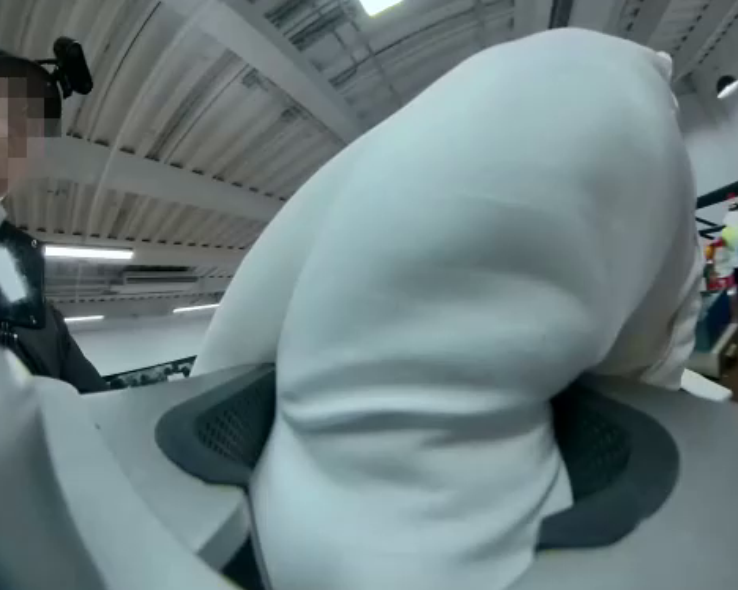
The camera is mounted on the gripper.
The photo places the surface at column 325, row 156 at a depth of 8.5 feet.
Of the surface at column 262, row 199 and the surface at column 213, row 120, the one in front from the camera's view is the surface at column 213, row 120.
From where the picture was taken, the surface at column 276, row 160 is about 7.7 feet away.
When the surface at column 360, row 115 and the surface at column 223, row 284 are compared by camera distance, the farther is the surface at column 223, row 284.
Measured from the camera, the surface at column 208, row 126 is 5.1 feet away.
As the crow flies, the surface at column 360, row 115 to the surface at column 262, row 199 is 5.6 feet.
